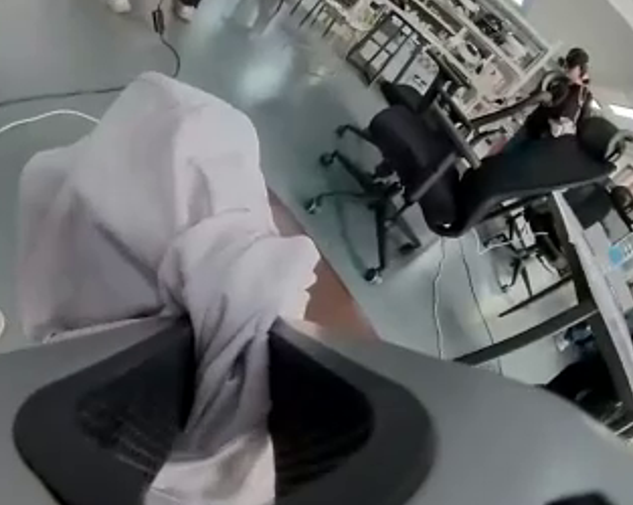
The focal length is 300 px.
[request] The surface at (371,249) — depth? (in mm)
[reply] Approx. 1460 millimeters
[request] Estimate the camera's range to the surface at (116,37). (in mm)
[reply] Approx. 1014 millimeters
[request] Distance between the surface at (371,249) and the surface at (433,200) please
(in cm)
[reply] Approx. 38.9 centimeters
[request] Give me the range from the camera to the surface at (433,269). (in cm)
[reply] Approx. 175.9 centimeters
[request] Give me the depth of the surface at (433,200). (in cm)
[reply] Approx. 117.4 centimeters
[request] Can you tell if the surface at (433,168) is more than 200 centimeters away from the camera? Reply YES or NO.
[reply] NO
